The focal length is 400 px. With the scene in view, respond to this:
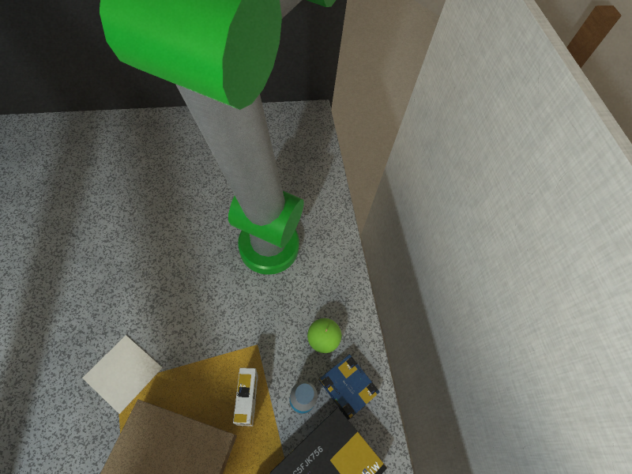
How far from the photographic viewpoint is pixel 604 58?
221.2 cm

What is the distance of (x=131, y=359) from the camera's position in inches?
28.36

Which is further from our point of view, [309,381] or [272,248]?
[272,248]

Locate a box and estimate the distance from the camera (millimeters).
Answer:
(246,397), 636 millimeters

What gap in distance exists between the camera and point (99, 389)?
69.2 cm

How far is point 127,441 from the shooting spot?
62.0 cm

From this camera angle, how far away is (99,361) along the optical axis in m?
0.71

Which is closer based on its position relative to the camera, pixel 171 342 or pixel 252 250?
pixel 171 342

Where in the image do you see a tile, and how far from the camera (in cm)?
(122, 374), 70.8 cm

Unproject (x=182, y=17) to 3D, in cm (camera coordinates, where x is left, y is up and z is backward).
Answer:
(9.4, 15.4, -27.7)

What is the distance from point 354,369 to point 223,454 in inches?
10.12

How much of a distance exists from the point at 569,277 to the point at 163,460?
68.8 cm

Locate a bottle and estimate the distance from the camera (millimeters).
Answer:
(302, 397), 627 millimeters

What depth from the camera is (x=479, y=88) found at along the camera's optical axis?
0.80m

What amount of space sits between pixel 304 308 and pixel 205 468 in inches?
12.53

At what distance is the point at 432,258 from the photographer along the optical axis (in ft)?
3.62

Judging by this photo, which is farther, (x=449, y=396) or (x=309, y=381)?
(x=449, y=396)

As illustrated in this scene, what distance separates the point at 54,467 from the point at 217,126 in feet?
2.06

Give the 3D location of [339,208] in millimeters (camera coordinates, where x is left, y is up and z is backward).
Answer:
(-54, 65, -915)

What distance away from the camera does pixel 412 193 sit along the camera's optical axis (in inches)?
47.20
